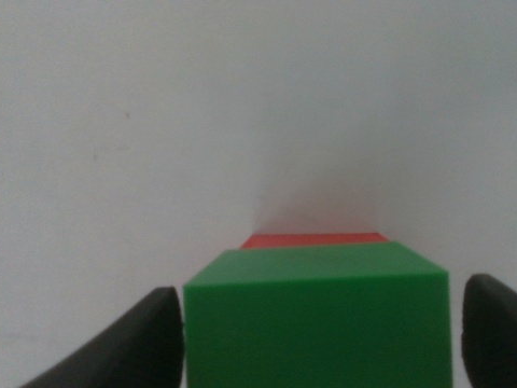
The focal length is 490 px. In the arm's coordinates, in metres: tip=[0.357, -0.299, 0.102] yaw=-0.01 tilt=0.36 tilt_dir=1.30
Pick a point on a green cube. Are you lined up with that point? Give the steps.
Green cube: pixel (323, 316)
Going straight down, the gripper lands at: (328, 321)
Error right in the image ≈ -0.004 m
Error up in the image ≈ 0.009 m
Image right, in the arm's axes = (cos(yaw), sin(yaw)) = (cos(-0.01), sin(-0.01)) = (1.000, -0.010)
Image up, in the arm's axes = (-sin(yaw), cos(yaw)) = (0.010, 1.000)
Move = error right × image right + error up × image up = -0.004 × (1.000, -0.010) + 0.009 × (0.010, 1.000) = (-0.004, 0.009) m
Goal = tip + move = (0.357, -0.299) + (-0.004, 0.009) = (0.353, -0.290) m
Length of the move = √((-0.004)² + 0.009²) = 0.010 m
Lined up (within 0.02 m)? 0.010 < 0.02, so yes
